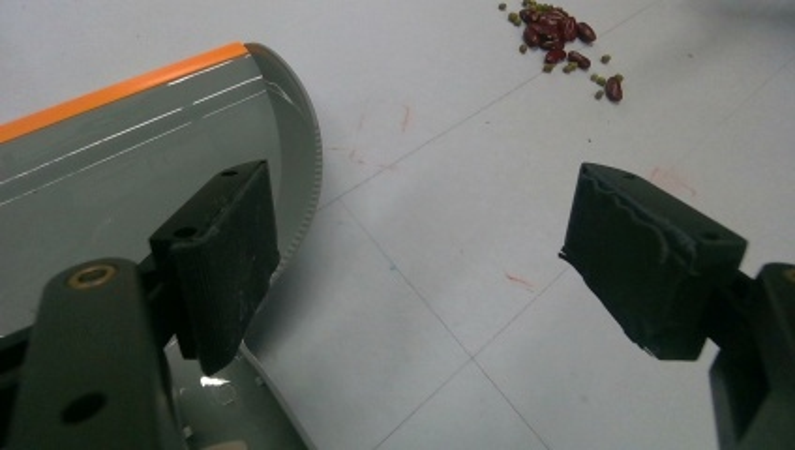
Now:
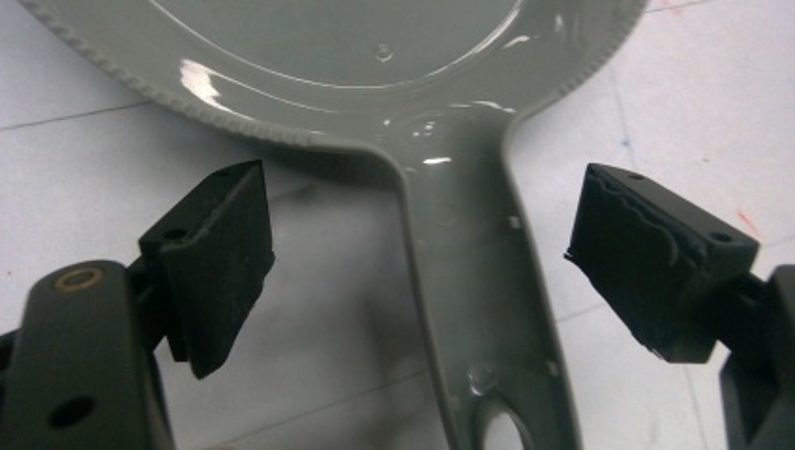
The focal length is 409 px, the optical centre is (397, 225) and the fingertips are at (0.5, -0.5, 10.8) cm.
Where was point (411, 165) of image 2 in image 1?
[190, 387]
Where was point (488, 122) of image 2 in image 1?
[267, 308]
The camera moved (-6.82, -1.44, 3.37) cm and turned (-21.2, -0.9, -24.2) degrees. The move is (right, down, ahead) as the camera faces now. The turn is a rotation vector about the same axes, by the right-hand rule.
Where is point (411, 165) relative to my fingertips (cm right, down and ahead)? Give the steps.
Same point in image 1: (190, 387)
Lens distortion: small
Corrected for the turn = (190, 387) rotated by (21.2, 0.9, 24.2) degrees = (190, 140)
Parallax in x = 190 - 411 = -221 px
Pixels from centre = 190 - 397 = -207 px
Depth = (focal length * move right - pixels from centre * move ahead) / parallax = (409 * (-6.82) - (-207) * 3.37) / (-221) = (-2789.38 - (-697.59)) / (-221) = -2091.79 / (-221) = 9.5 cm
Right of the camera = (x - centre x) * depth / focal length = (411 - 397) * 9.5 / 409 = 0.3 cm
Down from the camera = (y - centre y) * depth / focal length = (165 - 225) * 9.5 / 409 = -1.4 cm
Offset = (right, down, depth) - fingertips = (0.3, -1.4, 9.5) - (0.5, -0.5, 10.8) = (-0.2, -0.9, -1.3) cm
Between the fingers? maybe
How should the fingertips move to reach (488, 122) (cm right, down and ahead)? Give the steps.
Same point in image 1: (267, 308)
Lens distortion: small
Corrected for the turn = (267, 308) rotated by (21.2, 0.9, 24.2) degrees = (281, 99)
Parallax in x = 281 - 488 = -207 px
Pixels from centre = 281 - 397 = -116 px
Depth = (focal length * move right - pixels from centre * move ahead) / parallax = (409 * (-6.82) - (-116) * 3.37) / (-207) = (-2789.38 - (-390.92)) / (-207) = -2398.46 / (-207) = 11.6 cm
Right of the camera = (x - centre x) * depth / focal length = (488 - 397) * 11.6 / 409 = 2.6 cm
Down from the camera = (y - centre y) * depth / focal length = (122 - 225) * 11.6 / 409 = -2.9 cm
Offset = (right, down, depth) - fingertips = (2.6, -2.9, 11.6) - (0.5, -0.5, 10.8) = (2.1, -2.4, 0.8) cm
Between the fingers? no
